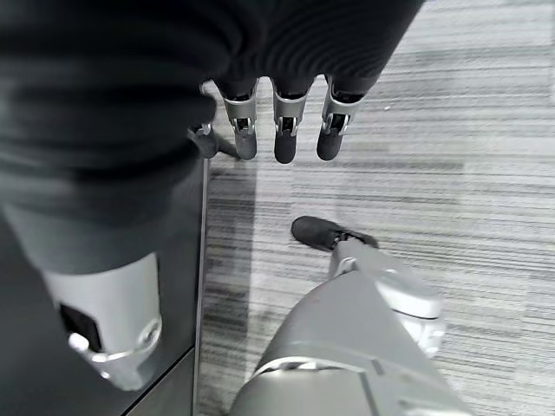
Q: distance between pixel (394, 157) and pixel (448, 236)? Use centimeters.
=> 18.6 cm
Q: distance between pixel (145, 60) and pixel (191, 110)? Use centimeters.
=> 1.7 cm
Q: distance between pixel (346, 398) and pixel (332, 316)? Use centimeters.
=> 5.3 cm
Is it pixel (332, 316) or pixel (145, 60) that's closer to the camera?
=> pixel (145, 60)
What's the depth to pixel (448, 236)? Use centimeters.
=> 53.6 cm
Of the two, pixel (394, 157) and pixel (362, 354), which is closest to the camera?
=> pixel (362, 354)
